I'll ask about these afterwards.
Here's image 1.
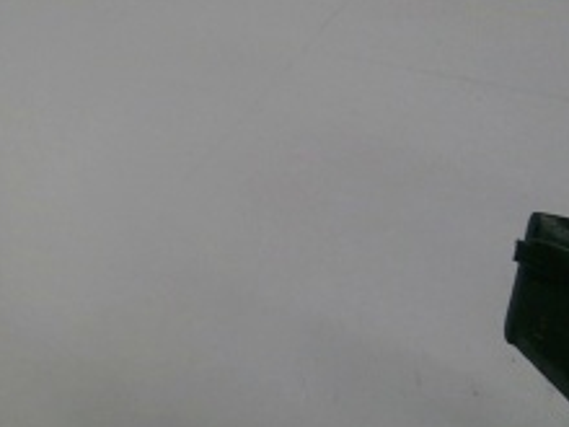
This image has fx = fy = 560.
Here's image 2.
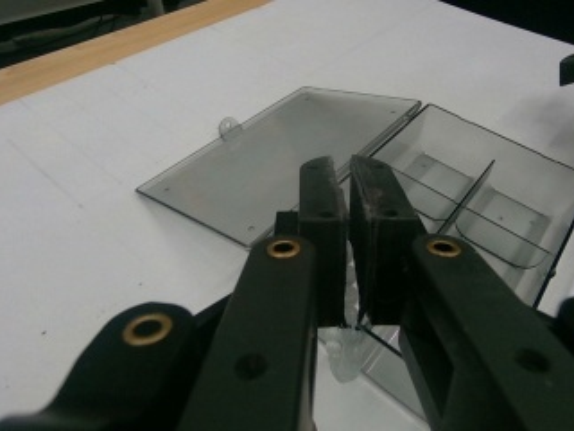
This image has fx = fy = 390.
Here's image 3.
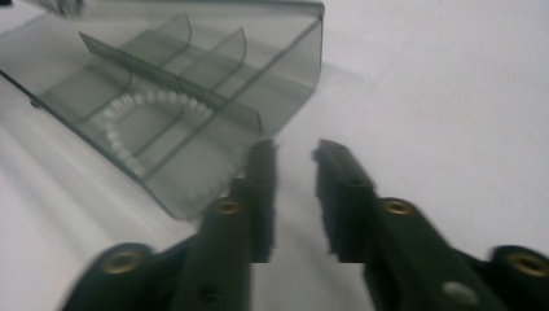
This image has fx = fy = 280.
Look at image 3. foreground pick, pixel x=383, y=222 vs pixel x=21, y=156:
pixel x=383, y=222
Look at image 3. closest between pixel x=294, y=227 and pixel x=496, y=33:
pixel x=294, y=227
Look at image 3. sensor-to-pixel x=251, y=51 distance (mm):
212
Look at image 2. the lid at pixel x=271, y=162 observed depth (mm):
304
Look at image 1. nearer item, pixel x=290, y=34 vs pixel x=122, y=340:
pixel x=122, y=340
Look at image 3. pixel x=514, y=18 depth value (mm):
201
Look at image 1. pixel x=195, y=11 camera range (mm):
348
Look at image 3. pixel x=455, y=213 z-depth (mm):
120
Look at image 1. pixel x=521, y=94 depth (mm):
286
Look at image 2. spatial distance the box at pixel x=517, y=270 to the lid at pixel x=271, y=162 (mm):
189
